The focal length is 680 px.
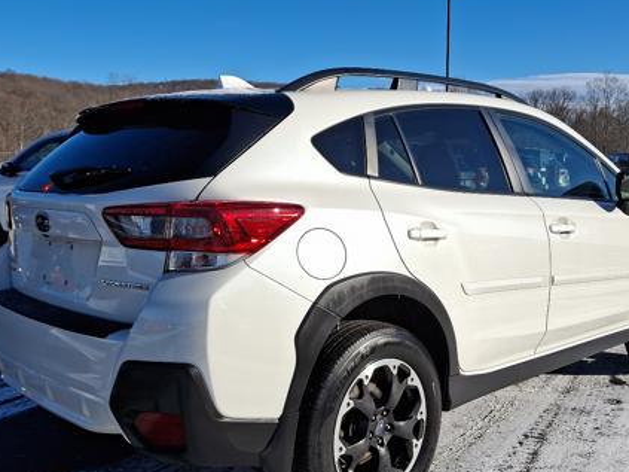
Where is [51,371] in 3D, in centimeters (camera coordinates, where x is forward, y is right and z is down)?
(255, -98, 50)

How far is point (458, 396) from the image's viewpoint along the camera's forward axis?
298cm

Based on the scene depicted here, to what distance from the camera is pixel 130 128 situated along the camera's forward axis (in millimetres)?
2875

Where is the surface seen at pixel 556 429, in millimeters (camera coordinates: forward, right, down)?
(3603, 1292, 1030)

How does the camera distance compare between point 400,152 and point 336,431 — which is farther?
point 400,152

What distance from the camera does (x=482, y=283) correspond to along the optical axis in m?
2.99

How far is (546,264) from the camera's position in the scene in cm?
336

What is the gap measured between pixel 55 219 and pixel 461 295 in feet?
5.53

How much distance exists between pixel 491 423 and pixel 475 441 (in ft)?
0.97

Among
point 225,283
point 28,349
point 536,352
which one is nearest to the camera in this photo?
point 225,283

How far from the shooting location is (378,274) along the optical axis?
99.9 inches

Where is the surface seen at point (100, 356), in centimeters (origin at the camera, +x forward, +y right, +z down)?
(233, -73, 41)

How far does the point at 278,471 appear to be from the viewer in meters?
2.35

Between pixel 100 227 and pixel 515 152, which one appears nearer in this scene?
pixel 100 227

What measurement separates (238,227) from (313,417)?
2.35 ft

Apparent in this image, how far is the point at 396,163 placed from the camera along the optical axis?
9.35 feet

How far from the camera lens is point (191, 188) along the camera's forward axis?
91.5 inches

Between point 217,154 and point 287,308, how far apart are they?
2.01ft

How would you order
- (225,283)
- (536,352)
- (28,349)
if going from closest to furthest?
(225,283) < (28,349) < (536,352)

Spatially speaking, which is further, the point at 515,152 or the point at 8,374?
the point at 515,152

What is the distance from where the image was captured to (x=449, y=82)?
11.3ft

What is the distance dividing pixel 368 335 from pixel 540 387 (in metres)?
2.27

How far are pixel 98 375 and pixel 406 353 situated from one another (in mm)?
1143
